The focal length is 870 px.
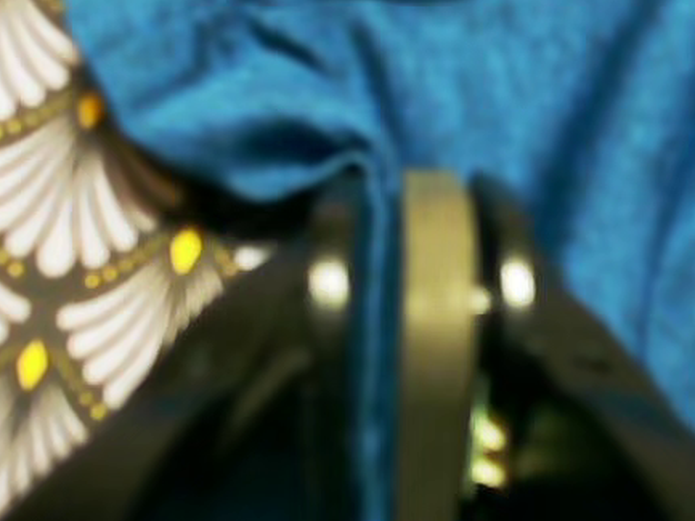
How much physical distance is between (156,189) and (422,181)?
1.82 inches

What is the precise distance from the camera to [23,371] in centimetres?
13.1

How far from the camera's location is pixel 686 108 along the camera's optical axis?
11.4 cm

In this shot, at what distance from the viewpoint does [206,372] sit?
0.09 metres

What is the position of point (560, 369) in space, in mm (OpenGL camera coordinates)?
(21, -11, -83)

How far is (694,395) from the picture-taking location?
0.359 ft

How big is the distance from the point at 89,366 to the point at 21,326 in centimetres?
1.2

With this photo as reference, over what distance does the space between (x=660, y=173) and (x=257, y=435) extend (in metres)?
0.06

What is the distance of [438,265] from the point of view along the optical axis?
0.319 ft

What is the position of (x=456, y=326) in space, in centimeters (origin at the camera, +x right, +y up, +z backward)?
(1.2, -0.7, -9.5)

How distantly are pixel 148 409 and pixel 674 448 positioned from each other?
47 millimetres

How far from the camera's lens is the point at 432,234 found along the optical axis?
100 mm

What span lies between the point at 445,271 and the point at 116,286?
57 millimetres

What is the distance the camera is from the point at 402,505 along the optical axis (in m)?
0.10

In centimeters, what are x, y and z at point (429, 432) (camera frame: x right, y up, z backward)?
(0.9, -1.9, -9.8)

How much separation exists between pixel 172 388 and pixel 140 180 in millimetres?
59

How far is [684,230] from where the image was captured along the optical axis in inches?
4.49

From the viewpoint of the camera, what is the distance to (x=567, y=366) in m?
0.08
